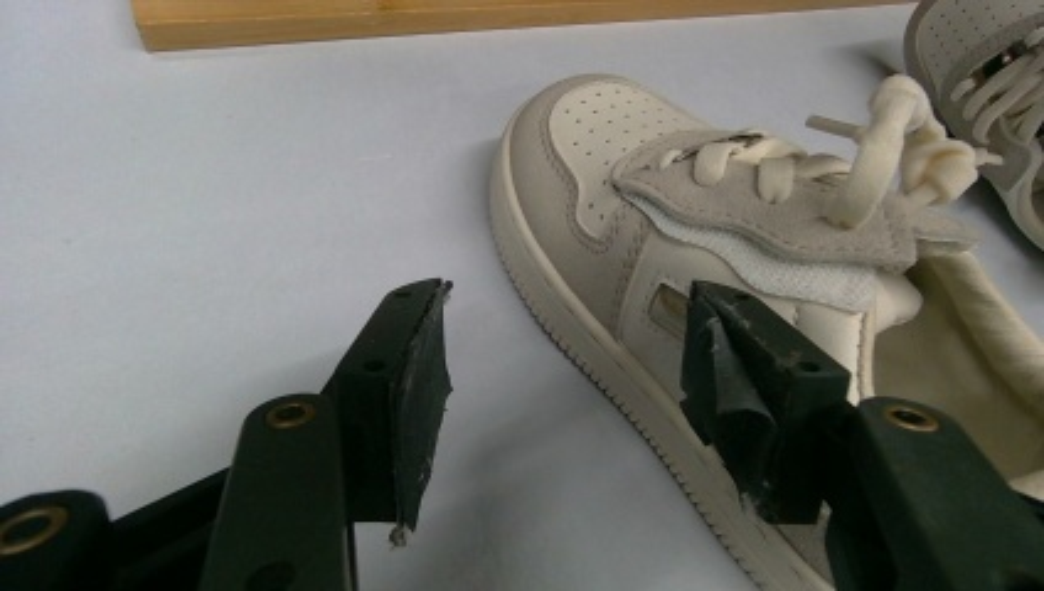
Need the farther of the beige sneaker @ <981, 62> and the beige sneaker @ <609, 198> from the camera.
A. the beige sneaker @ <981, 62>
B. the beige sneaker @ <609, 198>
A
